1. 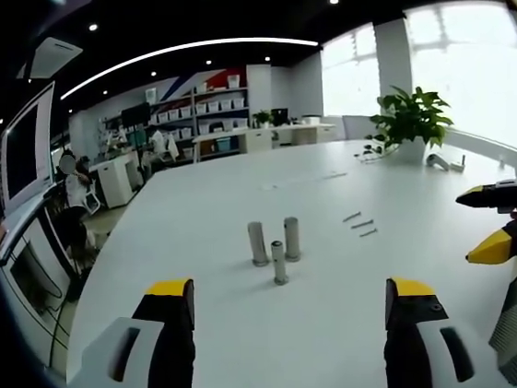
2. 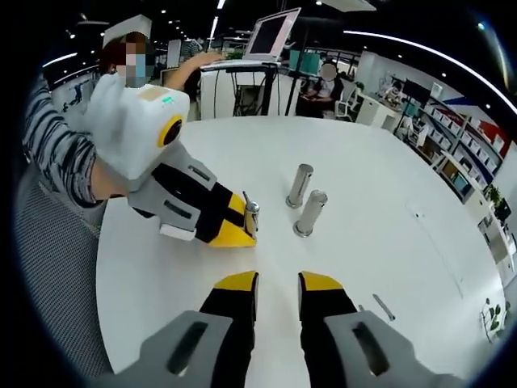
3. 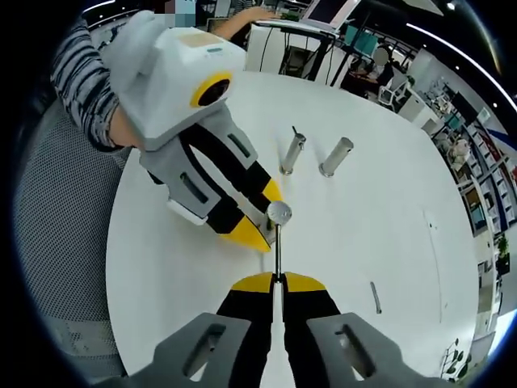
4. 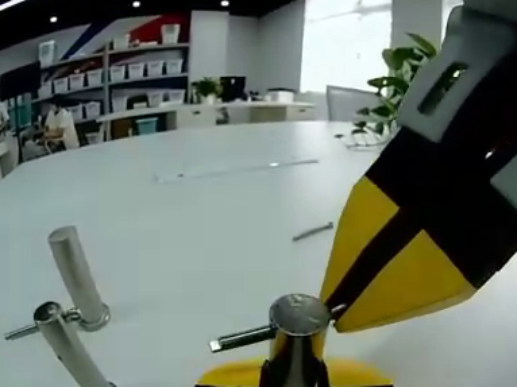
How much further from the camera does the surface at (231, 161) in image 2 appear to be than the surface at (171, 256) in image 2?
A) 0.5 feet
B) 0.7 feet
A
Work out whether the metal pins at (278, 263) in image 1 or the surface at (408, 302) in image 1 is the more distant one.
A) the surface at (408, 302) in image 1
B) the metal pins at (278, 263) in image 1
B
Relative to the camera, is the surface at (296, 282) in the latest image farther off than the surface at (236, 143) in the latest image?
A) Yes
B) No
B
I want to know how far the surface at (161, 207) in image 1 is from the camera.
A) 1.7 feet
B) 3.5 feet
A
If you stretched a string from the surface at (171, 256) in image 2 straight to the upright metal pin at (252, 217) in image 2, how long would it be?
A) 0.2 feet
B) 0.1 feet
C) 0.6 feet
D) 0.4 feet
D
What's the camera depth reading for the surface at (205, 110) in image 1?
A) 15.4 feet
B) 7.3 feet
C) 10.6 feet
A
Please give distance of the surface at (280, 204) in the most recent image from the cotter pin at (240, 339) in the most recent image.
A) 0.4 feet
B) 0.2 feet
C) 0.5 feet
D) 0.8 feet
D
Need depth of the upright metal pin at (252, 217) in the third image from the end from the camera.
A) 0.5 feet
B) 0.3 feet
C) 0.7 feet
A
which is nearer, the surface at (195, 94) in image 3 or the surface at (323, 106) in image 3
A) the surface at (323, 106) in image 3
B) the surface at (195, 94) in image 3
B
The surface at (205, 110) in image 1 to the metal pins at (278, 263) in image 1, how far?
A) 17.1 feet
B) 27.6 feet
A
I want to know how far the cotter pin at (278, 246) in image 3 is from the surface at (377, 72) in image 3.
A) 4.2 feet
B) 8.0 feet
B
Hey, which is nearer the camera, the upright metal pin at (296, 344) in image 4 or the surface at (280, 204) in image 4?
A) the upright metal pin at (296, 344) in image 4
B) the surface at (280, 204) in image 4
A
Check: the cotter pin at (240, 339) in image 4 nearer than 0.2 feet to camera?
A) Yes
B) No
B
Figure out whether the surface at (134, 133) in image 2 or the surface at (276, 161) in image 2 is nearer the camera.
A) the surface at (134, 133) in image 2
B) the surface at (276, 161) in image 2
A
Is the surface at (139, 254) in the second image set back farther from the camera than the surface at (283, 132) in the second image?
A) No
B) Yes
A
